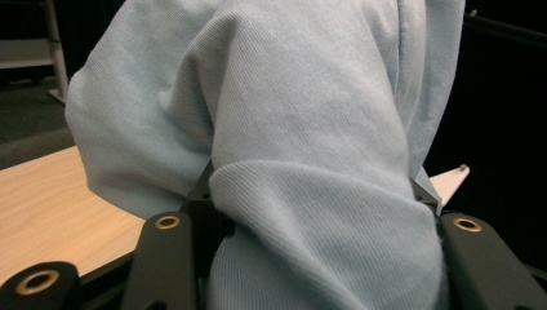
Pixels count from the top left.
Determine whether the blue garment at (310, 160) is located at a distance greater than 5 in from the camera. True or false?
False.
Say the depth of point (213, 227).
75 mm.
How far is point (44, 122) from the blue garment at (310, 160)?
2081 mm.
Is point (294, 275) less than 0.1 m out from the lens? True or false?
True.
